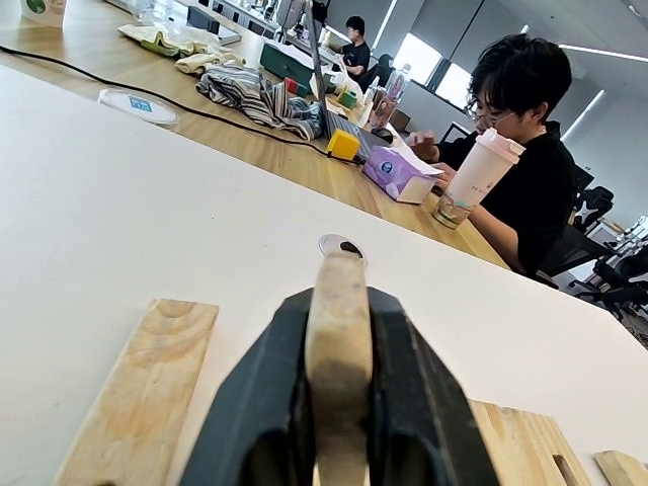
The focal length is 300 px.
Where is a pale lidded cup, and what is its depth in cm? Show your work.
Pixel: (476, 177)
Opposite edges: (457, 170), (490, 190)
Apparent span = sqrt((490 - 457)**2 + (190 - 170)**2) = 39 px
Physical span ~ 7.3 cm
Distance from the camera = focal length * physical span / apparent span = 300 * 7.3 / 39 = 56.2 cm
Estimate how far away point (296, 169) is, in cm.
52.2
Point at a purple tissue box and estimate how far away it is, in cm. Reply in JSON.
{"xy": [397, 173], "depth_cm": 61.8}
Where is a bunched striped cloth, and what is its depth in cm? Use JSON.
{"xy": [258, 94], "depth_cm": 60.7}
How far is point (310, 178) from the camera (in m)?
0.52
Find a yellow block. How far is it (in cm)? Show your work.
Pixel: (344, 143)
Opposite edges: (329, 140), (358, 150)
Apparent span = sqrt((358 - 329)**2 + (150 - 140)**2) = 31 px
Physical span ~ 6.5 cm
Distance from the camera = focal length * physical span / apparent span = 300 * 6.5 / 31 = 62.9 cm
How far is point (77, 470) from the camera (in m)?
0.11
